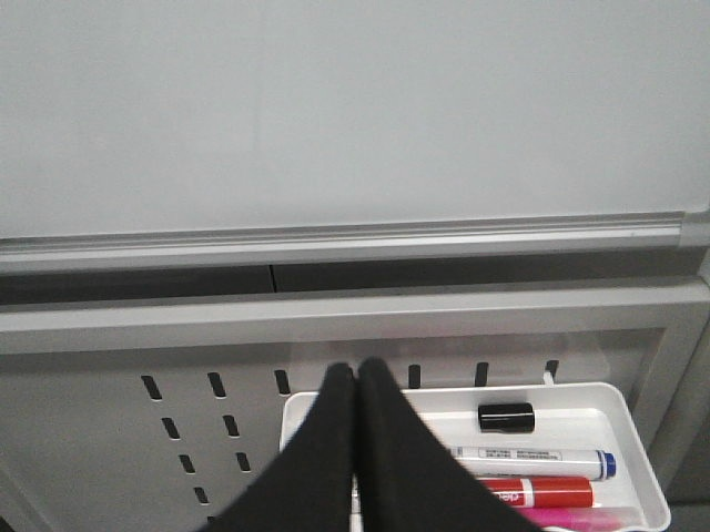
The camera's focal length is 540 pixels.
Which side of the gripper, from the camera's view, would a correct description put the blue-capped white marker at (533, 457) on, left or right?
right

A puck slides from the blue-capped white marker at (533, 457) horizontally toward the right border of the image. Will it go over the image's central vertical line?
no

